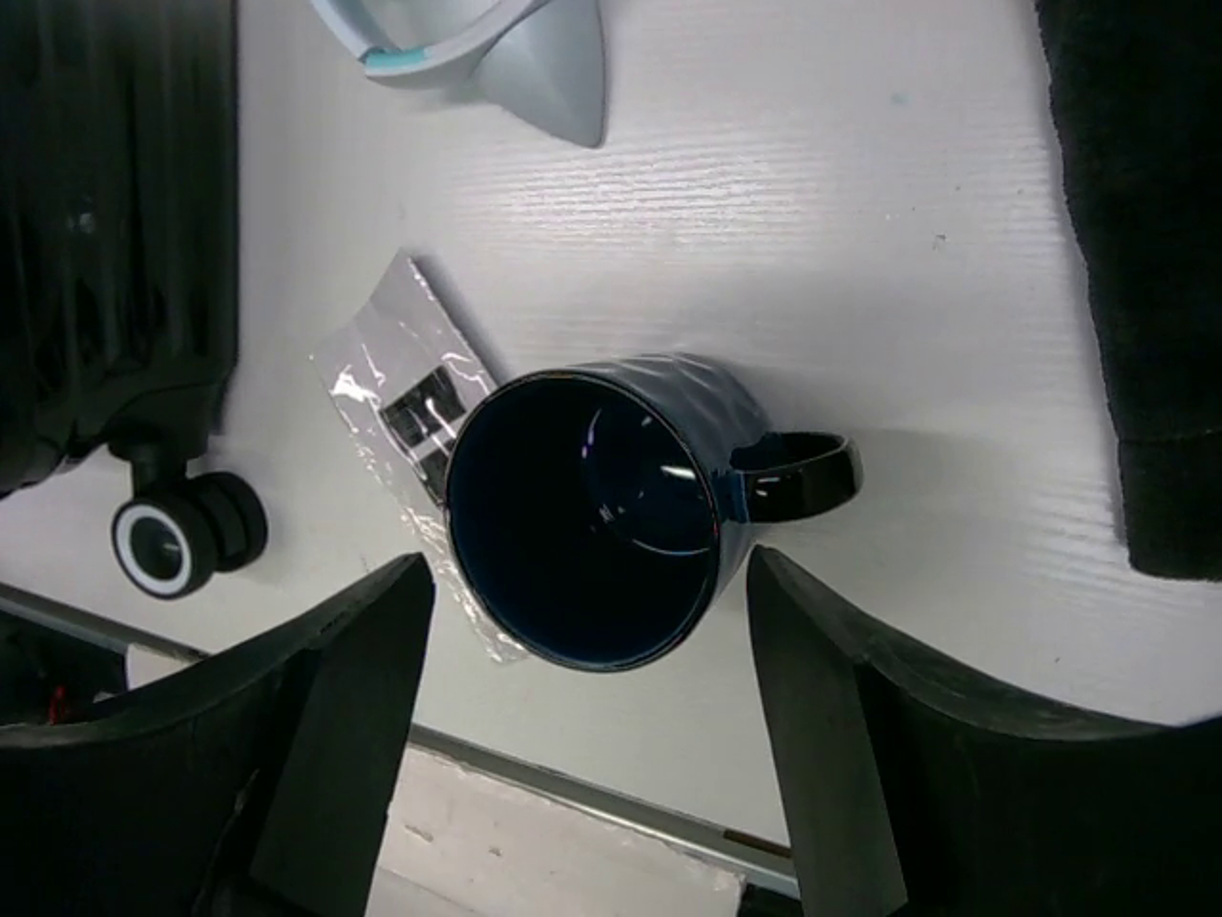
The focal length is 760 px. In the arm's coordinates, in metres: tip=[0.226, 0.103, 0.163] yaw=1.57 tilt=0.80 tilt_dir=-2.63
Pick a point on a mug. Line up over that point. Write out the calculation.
Mug: at (608, 486)
Spot straight below the gripper: (692, 497)
Error right in the image ≈ -0.060 m
Error up in the image ≈ -0.017 m
Image right, in the arm's axes = (cos(yaw), sin(yaw)) = (cos(1.57), sin(1.57)) = (0.001, 1.000)
Image up, in the arm's axes = (-sin(yaw), cos(yaw)) = (-1.000, 0.001)
Move = error right * image right + error up * image up = -0.060 * (0.001, 1.000) + (-0.017) * (-1.000, 0.001) = (0.017, -0.060) m
Target = tip + move = (0.226, 0.103) + (0.017, -0.060) = (0.243, 0.043) m
Length of the move = sqrt(0.017^2 + (-0.060)^2) = 0.062 m
Lined up already (within 0.02 m)? 0.062 >= 0.02, so no
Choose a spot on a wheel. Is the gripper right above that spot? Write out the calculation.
Wheel: at (163, 539)
Spot straight below the gripper: (692, 497)
Error right in the image ≈ -0.285 m
Error up in the image ≈ -0.058 m
Image right, in the arm's axes = (cos(yaw), sin(yaw)) = (cos(1.57), sin(1.57)) = (0.001, 1.000)
Image up, in the arm's axes = (-sin(yaw), cos(yaw)) = (-1.000, 0.001)
Move = error right * image right + error up * image up = -0.285 * (0.001, 1.000) + (-0.058) * (-1.000, 0.001) = (0.058, -0.285) m
Target = tip + move = (0.226, 0.103) + (0.058, -0.285) = (0.284, -0.182) m
Length of the move = sqrt(0.058^2 + (-0.285)^2) = 0.291 m
Lined up (within 0.02 m)? 0.291 >= 0.02, so no
